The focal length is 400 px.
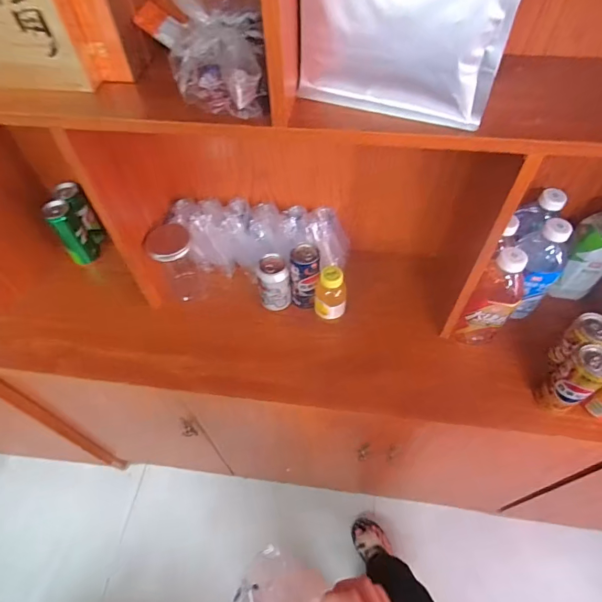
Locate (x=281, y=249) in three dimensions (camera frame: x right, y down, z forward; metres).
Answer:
(-0.039, -0.102, 0.797)

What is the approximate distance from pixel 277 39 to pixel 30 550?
166.5 centimetres

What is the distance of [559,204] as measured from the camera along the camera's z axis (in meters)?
0.674

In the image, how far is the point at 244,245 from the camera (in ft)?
2.699

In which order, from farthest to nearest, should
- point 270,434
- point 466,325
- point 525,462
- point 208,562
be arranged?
point 208,562 → point 525,462 → point 270,434 → point 466,325

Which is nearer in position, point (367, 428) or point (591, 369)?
point (591, 369)

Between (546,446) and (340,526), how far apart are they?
665 mm

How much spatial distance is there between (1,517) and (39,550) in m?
0.163

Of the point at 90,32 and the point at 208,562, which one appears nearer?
the point at 90,32

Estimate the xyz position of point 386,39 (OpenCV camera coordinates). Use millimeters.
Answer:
(93, -286, 442)

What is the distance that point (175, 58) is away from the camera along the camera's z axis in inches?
20.21

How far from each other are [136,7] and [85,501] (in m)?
1.513

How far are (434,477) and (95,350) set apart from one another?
1.012 meters

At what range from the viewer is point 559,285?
0.787 m

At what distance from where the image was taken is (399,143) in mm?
490

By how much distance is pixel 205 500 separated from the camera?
53.06 inches

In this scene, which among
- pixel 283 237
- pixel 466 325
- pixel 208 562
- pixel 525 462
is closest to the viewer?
pixel 466 325

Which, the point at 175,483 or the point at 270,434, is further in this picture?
the point at 175,483

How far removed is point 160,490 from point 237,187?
3.510 feet

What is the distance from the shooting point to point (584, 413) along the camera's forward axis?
2.253 ft

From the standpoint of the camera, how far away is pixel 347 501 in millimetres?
1309

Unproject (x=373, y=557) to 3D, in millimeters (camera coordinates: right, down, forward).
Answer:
(207, 732, 1154)

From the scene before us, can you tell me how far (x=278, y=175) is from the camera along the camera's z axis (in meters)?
0.788
